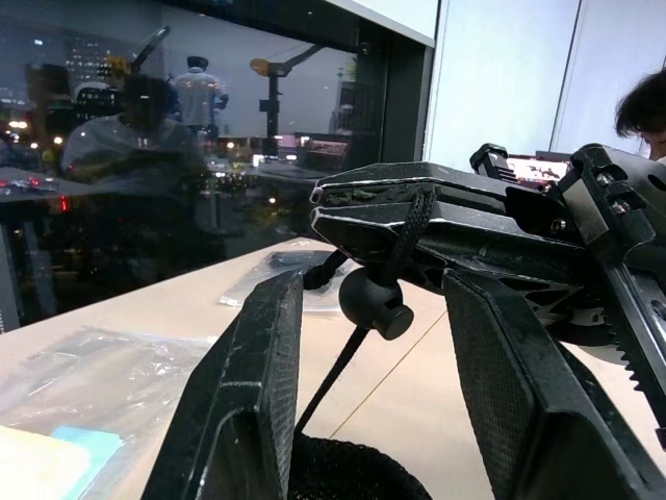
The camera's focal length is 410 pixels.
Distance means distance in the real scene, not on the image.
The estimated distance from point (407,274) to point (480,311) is 1.4 inches.
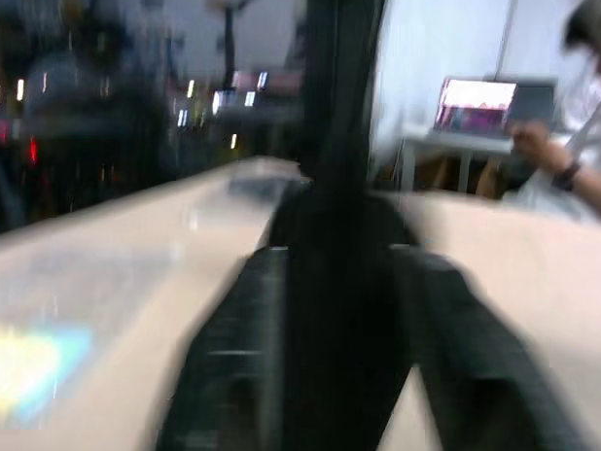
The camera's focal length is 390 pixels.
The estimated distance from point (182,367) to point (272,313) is 0.7 inches.
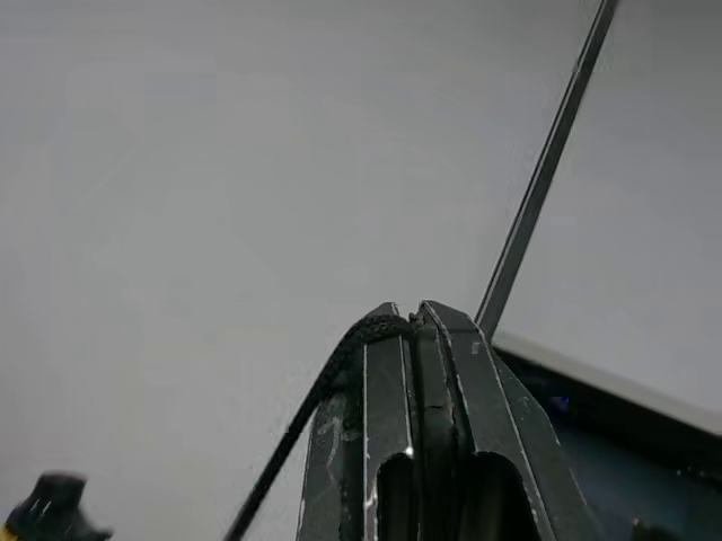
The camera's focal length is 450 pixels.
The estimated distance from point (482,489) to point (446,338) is 1.0 inches.
